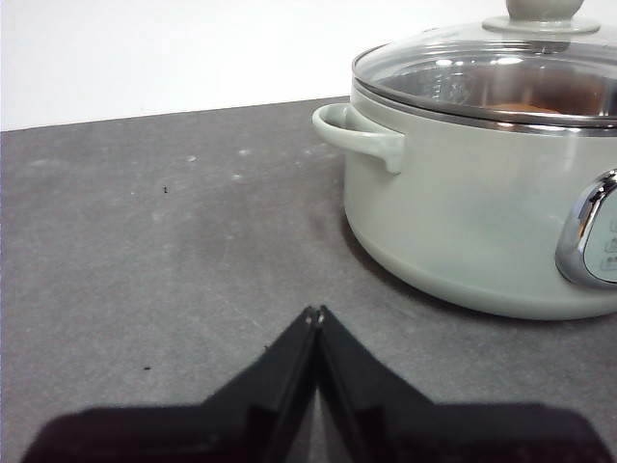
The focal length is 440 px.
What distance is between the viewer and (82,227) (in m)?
0.41

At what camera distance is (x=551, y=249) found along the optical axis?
0.768ft

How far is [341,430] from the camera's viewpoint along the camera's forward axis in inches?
3.38

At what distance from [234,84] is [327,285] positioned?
1.636 feet

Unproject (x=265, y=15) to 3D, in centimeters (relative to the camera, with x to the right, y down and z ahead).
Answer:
(-7.7, -33.2, 67.4)

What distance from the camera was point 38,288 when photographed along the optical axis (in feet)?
1.10

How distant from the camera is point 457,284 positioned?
0.27 meters

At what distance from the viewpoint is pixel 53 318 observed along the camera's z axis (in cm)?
30.8

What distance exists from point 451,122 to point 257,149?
0.37 m

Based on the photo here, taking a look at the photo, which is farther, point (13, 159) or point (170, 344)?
point (13, 159)

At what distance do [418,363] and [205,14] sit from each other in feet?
1.98

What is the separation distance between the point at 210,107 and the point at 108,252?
415mm

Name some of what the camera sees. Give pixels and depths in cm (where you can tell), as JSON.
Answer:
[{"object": "pot", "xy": [462, 221], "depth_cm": 24.7}, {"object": "potato", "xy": [521, 108]}, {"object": "lid", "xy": [492, 68]}]

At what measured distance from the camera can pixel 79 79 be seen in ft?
2.15

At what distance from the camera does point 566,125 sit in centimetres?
20.7

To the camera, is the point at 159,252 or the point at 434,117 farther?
the point at 159,252

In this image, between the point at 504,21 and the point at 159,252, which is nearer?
the point at 504,21

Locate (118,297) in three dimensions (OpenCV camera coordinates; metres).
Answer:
(-0.146, 0.048, 0.324)
